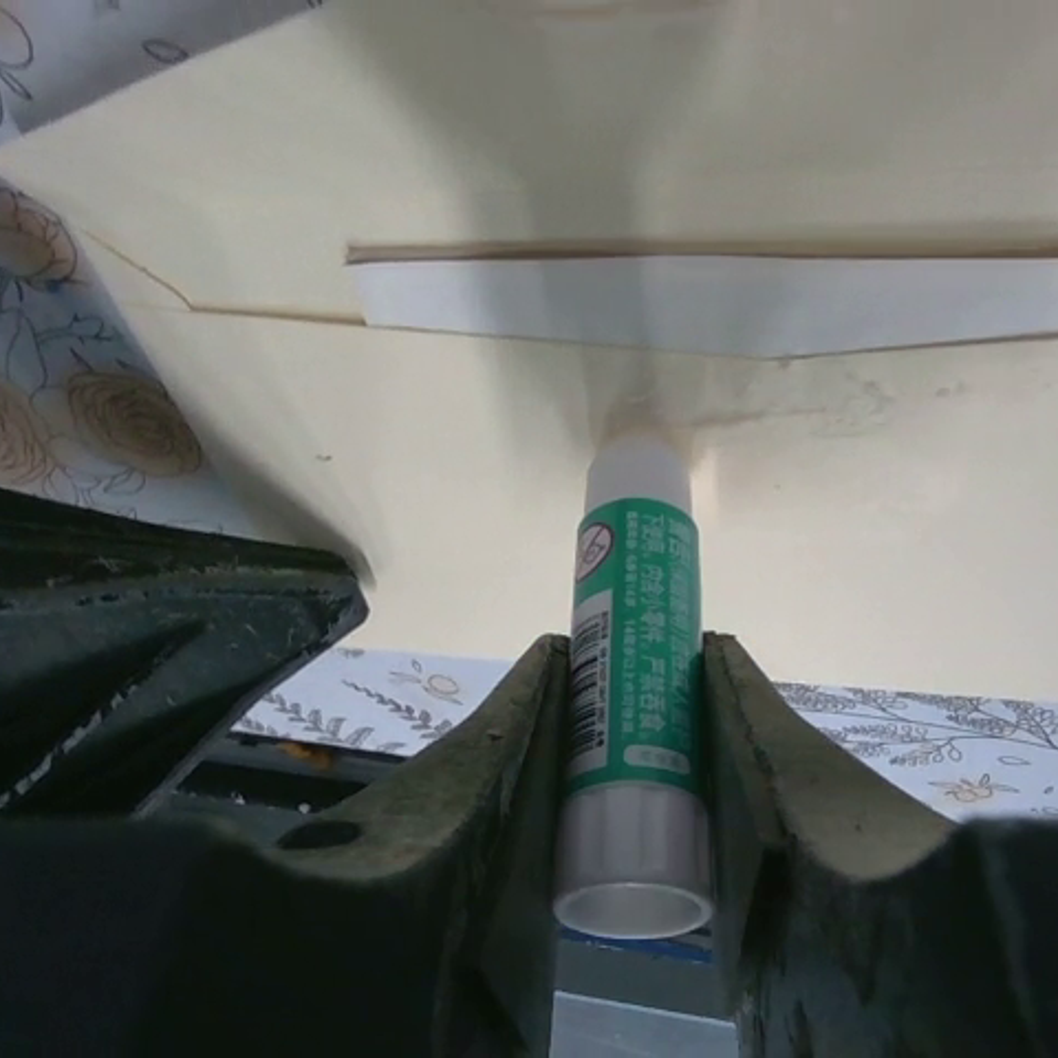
Tell me if the glue stick located at (635, 825) would slide into a 40 mm opening without touching the sides. (Y/N)

Y

Quick one: depth of the glue stick located at (635, 825) (mm)? Answer in a sentence.

The distance between the camera and the glue stick located at (635, 825) comes out to 113 mm.

